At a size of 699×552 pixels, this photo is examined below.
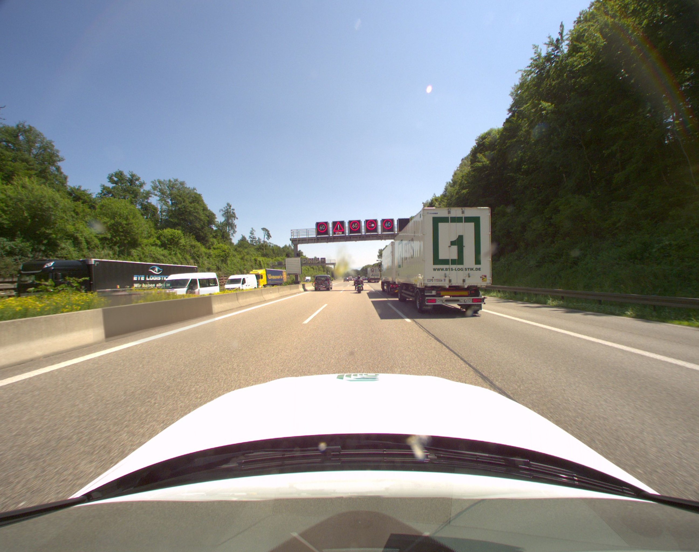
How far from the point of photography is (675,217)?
14.9 metres

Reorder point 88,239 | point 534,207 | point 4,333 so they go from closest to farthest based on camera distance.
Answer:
point 4,333, point 534,207, point 88,239

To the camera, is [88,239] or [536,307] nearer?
[536,307]

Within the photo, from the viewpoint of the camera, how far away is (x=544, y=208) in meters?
27.3

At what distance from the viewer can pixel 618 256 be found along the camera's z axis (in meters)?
14.3

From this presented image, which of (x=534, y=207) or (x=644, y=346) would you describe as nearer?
(x=644, y=346)

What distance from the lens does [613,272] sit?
45.5ft

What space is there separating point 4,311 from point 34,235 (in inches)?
1225

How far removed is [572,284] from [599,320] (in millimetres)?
9076

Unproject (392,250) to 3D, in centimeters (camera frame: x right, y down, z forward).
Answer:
(264, -166, 1829)

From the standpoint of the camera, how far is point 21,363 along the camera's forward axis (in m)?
4.87

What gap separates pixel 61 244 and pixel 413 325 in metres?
38.0

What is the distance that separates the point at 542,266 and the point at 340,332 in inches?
812

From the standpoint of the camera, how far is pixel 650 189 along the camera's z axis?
17632 mm

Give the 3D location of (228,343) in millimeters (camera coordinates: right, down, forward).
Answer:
(-2997, 1616, 6200)

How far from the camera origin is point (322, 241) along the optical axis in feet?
102

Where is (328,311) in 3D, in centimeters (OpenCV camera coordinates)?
(-115, 164, 1180)

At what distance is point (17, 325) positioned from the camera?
5.00 meters

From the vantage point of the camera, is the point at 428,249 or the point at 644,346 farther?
the point at 428,249

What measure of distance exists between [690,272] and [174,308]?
20352 mm

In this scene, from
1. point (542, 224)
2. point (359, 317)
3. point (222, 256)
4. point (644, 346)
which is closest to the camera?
point (644, 346)

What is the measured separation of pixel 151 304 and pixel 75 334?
228 centimetres

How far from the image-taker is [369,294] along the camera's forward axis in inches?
905
